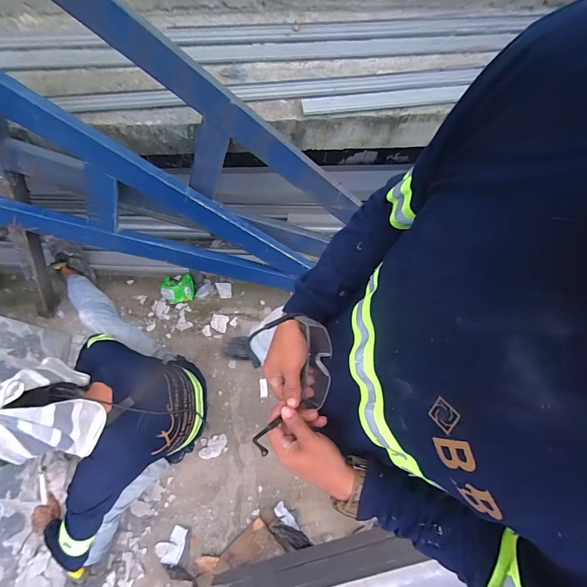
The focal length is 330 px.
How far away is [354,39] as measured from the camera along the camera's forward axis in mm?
1082

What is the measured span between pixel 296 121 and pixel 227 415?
1092 millimetres

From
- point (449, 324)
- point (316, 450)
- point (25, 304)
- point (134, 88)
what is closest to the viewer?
point (449, 324)

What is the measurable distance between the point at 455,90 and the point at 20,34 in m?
1.266

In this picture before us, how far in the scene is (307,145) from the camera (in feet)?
3.483

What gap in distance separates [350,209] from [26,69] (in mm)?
1024

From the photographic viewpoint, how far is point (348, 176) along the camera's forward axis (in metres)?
1.654

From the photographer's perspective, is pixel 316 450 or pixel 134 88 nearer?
pixel 316 450

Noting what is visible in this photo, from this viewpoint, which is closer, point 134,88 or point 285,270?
point 134,88

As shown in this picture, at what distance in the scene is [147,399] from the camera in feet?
2.746

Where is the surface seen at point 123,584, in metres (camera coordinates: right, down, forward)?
(-0.601, 1.032, 1.069)

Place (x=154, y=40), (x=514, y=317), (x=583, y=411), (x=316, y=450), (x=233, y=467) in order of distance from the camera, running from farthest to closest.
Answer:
1. (x=233, y=467)
2. (x=154, y=40)
3. (x=316, y=450)
4. (x=514, y=317)
5. (x=583, y=411)

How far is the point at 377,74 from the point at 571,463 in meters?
1.123

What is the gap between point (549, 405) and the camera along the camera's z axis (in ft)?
0.599

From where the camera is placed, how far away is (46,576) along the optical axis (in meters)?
0.992

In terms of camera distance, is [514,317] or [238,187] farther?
[238,187]

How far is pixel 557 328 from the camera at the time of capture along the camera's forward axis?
17.8 cm

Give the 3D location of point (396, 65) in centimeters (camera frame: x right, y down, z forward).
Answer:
(30.5, -68.1, 107.1)

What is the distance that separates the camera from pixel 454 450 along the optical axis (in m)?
0.239

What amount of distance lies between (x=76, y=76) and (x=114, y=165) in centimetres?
33.0

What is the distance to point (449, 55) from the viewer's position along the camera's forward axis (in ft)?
3.598

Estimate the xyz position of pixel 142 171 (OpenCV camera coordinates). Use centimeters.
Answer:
(-39.9, -31.6, 87.4)

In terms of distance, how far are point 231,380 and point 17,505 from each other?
837mm
